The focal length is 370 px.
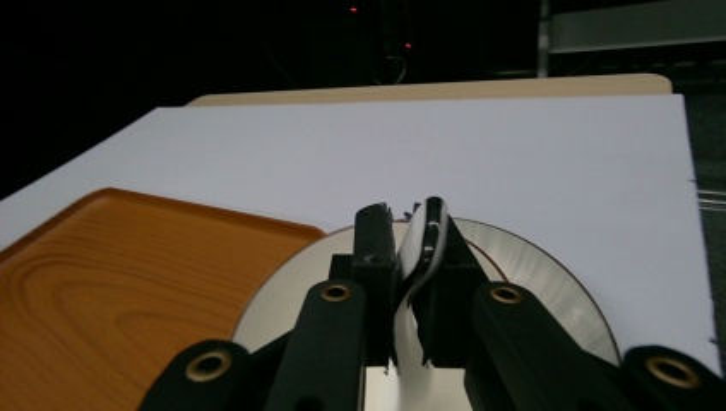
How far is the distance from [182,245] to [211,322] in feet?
0.360

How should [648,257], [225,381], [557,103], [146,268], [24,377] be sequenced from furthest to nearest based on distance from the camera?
[557,103] > [146,268] > [24,377] > [648,257] > [225,381]

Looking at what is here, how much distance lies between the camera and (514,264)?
0.690ft

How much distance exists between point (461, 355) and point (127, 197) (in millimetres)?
469

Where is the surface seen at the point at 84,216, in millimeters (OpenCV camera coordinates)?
(-331, 13, 440)

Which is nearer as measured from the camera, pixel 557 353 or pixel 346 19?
pixel 557 353

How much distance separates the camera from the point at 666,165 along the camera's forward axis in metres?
0.269

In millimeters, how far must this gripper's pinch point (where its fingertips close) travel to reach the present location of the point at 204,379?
70

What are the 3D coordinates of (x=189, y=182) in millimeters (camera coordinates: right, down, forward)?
(-206, -27, 442)

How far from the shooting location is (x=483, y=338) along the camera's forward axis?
0.065 m

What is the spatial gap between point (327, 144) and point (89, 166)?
418 mm

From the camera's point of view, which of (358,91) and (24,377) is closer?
(24,377)

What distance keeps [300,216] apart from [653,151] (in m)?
0.286

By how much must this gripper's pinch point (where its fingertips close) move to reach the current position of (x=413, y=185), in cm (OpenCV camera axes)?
(3.5, -2.4, 21.1)

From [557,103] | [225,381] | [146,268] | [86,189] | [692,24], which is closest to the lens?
[225,381]

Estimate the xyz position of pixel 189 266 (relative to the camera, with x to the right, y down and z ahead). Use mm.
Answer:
(-146, 52, 314)

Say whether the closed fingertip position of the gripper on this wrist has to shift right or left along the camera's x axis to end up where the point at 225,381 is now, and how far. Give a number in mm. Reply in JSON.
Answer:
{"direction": "left", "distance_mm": 28}

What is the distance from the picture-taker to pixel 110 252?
0.363 meters

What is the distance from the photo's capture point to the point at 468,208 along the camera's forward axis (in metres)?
0.286

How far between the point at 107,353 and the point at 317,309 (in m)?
0.276

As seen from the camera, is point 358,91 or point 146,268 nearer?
point 146,268

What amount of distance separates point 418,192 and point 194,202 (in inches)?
8.82

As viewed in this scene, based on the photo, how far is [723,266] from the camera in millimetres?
964

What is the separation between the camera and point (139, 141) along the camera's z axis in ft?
2.014

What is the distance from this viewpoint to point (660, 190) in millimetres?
252

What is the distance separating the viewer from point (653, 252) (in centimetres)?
21.8

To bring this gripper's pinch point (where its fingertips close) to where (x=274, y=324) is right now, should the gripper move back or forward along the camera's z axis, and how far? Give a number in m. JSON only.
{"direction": "forward", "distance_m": 0.050}
